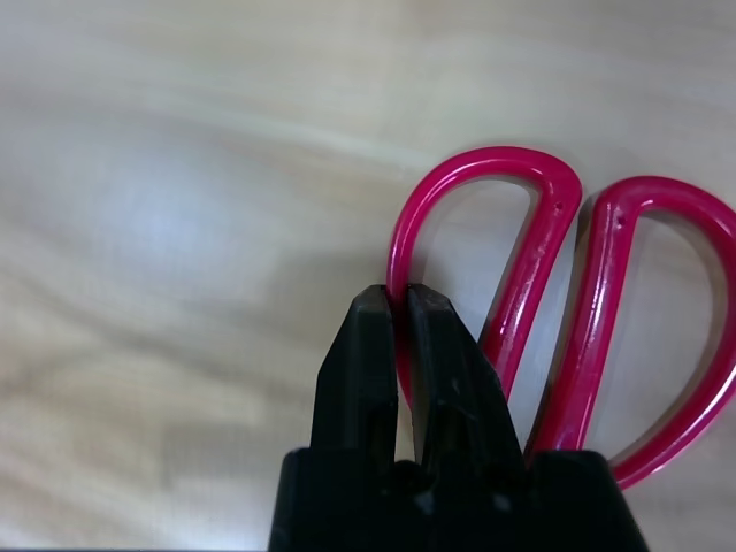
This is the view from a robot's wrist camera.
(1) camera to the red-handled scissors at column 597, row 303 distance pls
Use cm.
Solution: Around 11.0 cm
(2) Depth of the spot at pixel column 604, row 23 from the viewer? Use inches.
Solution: Around 4.9 in
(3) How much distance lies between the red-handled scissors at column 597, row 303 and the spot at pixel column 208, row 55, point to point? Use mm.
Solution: Around 133 mm
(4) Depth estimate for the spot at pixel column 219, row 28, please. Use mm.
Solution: Around 142 mm
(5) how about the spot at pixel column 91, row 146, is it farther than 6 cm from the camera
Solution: Yes
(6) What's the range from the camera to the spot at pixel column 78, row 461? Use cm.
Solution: Around 12.8 cm
